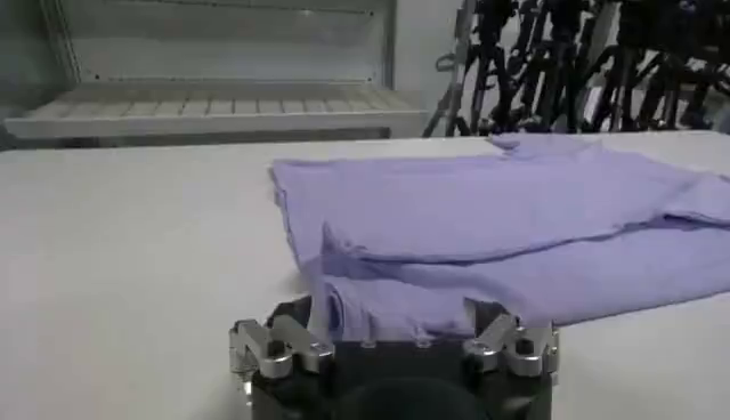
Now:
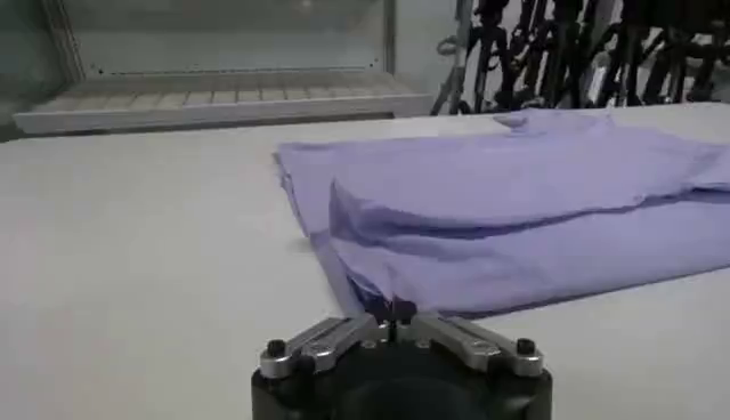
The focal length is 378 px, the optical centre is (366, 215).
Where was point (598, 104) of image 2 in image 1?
[593, 124]
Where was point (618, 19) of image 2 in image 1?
[614, 42]
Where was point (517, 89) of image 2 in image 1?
[513, 107]
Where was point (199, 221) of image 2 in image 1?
[187, 244]
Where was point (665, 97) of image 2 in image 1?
[659, 120]
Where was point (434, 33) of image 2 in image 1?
[433, 49]
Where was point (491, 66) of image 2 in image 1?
[488, 85]
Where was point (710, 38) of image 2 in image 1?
[703, 63]
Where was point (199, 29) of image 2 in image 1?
[198, 38]
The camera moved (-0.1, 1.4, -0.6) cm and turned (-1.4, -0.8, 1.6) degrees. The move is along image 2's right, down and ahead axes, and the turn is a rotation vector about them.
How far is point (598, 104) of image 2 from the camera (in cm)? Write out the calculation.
Same point in image 1: (593, 124)
Lens distortion: small
With the camera's turn undone = (593, 124) rotated by (1.4, 0.8, -1.6) degrees = (599, 107)
Parallax in y = 107 - 104 = 3 px, too small to triangulate
Estimated depth ~ 137.9 cm
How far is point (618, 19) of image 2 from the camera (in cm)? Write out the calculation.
Same point in image 1: (614, 42)
Lens distortion: small
With the camera's turn undone = (614, 42) rotated by (1.4, 0.8, -1.6) degrees = (619, 22)
Parallax in y = 22 - 19 = 3 px, too small to triangulate
Estimated depth ~ 127.0 cm
